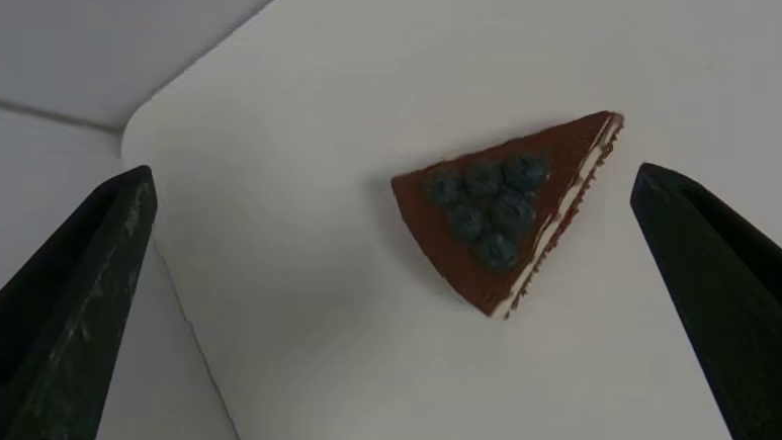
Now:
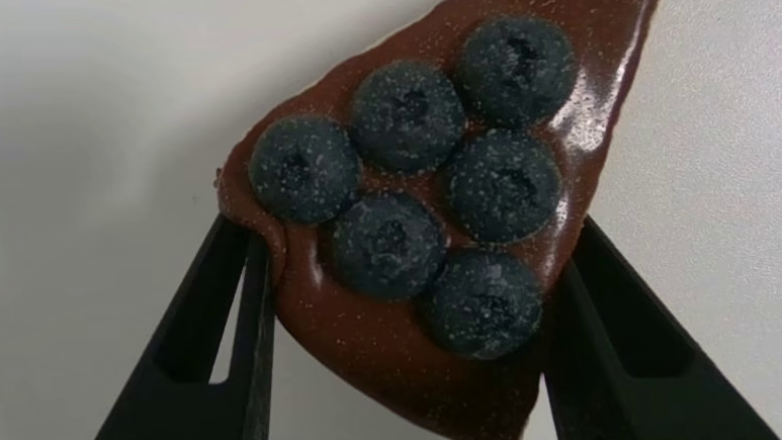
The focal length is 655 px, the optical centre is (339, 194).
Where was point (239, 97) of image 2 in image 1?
[436, 158]
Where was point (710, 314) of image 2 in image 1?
[645, 324]
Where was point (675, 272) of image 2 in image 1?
[631, 298]
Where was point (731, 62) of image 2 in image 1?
hidden
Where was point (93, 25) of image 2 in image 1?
[376, 107]
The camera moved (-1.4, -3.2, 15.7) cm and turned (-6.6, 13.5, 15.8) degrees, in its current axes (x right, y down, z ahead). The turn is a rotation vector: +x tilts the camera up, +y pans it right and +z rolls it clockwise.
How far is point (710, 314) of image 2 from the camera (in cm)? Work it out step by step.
Match in image 1: (645, 324)
Lens distortion: small
Without the rotation = (645, 324) rotated by (6.6, -13.5, -15.8) degrees = (484, 180)
Shift in x = 484 - 710 = -226 px
Pixels from centre = 484 - 339 = 145 px
Depth = (focal length * move right - pixels from centre * move ahead) / shift = (655 * (-1.4) - 145 * 15.7) / (-226) = (-917 - 2276.5) / (-226) = -3193.5 / (-226) = 14.1 cm
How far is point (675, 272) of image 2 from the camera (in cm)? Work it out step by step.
Match in image 1: (631, 298)
Lens distortion: small
Without the rotation = (631, 298) rotated by (6.6, -13.5, -15.8) degrees = (467, 161)
Shift in x = 467 - 675 = -208 px
Pixels from centre = 467 - 339 = 128 px
Depth = (focal length * move right - pixels from centre * move ahead) / shift = (655 * (-1.4) - 128 * 15.7) / (-208) = (-917 - 2009.6) / (-208) = -2926.6 / (-208) = 14.1 cm
